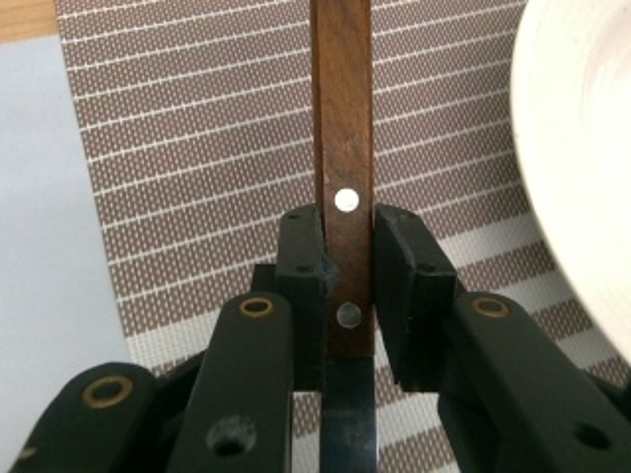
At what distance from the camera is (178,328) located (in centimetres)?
13.7

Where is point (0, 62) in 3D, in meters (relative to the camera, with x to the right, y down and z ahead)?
(-0.119, -0.066, 0.157)

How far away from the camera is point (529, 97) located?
13.3 cm

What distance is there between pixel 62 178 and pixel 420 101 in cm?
13.7

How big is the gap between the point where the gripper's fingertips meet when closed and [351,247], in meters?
0.02

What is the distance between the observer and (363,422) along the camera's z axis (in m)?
0.09

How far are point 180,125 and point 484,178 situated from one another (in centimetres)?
11.5

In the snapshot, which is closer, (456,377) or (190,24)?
(456,377)

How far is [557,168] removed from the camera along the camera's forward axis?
0.430 ft

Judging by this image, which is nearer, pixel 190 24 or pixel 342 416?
pixel 342 416

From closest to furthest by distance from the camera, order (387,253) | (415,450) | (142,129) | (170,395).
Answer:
1. (170,395)
2. (387,253)
3. (415,450)
4. (142,129)

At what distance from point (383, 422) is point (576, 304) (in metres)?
0.08

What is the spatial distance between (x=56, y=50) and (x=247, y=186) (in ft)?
0.30

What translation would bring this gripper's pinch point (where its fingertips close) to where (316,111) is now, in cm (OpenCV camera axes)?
(-0.7, -3.0, -1.5)

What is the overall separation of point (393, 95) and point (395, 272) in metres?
0.11

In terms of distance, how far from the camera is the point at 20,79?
0.16m

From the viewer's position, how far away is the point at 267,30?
17.2 cm

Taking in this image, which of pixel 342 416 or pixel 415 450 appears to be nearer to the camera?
pixel 342 416

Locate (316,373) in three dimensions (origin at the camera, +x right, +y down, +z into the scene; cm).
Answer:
(0.0, 2.5, 7.9)

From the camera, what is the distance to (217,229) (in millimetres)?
147

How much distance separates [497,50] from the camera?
18.1cm

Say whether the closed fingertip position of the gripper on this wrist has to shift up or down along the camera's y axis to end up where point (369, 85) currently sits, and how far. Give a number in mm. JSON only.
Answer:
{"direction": "up", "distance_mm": 36}

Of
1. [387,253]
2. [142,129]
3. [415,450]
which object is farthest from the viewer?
[142,129]

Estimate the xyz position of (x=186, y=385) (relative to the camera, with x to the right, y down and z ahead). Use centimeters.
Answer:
(-2.1, 2.4, 6.8)

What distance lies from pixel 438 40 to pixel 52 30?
15.5 centimetres

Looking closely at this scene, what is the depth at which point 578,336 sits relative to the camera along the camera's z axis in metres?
0.15

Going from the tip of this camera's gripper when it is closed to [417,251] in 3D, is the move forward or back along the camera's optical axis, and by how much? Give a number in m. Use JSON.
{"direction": "back", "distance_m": 0.031}
